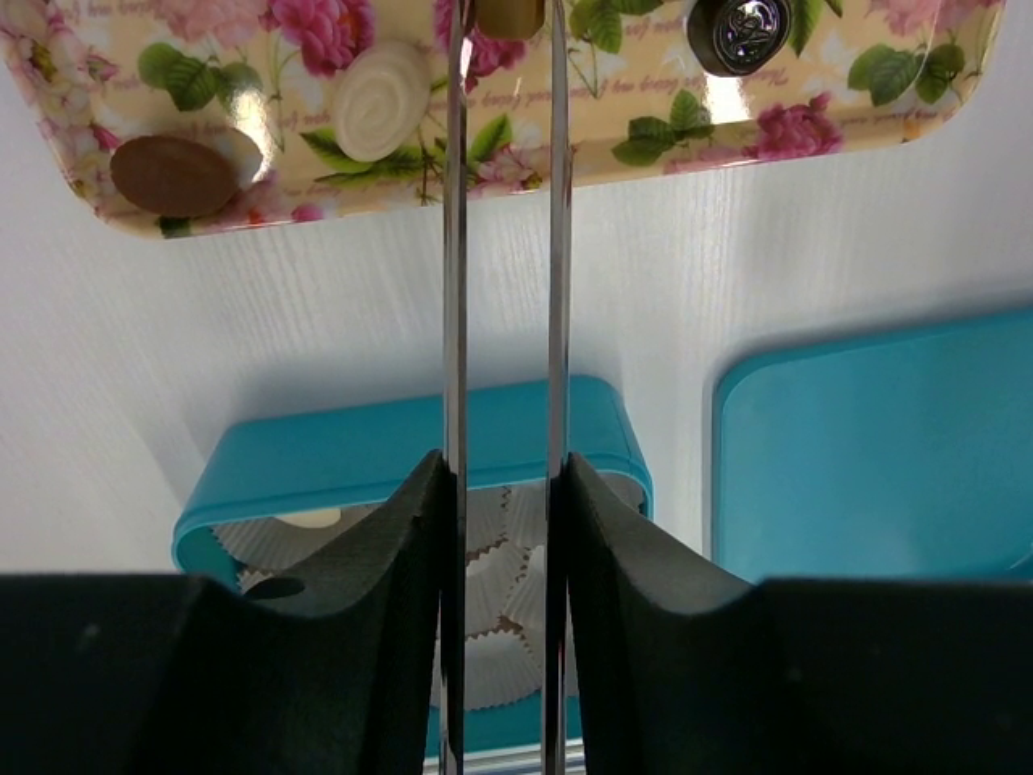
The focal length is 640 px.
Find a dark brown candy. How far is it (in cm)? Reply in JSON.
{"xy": [170, 176], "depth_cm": 19.7}
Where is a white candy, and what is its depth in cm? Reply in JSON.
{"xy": [381, 97], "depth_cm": 19.3}
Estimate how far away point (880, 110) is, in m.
0.216
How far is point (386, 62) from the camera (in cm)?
19.0
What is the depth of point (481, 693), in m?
0.343
